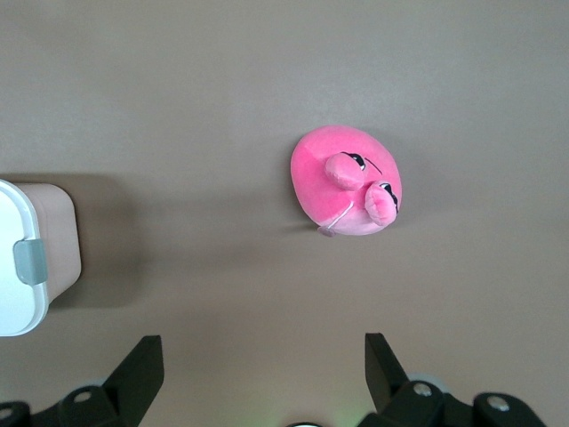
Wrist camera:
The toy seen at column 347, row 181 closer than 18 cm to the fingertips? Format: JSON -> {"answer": false}
